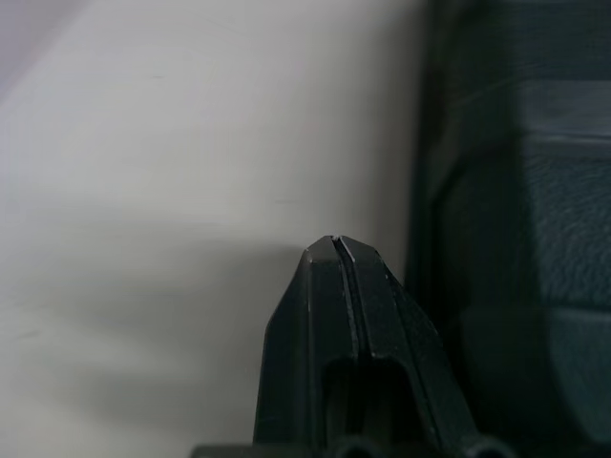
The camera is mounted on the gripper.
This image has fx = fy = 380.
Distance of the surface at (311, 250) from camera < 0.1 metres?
yes
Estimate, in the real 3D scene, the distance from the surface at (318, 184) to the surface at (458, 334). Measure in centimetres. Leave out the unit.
6.0
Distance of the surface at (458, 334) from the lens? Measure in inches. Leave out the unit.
2.7
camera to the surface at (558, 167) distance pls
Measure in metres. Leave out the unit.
0.064
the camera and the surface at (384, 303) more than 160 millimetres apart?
no
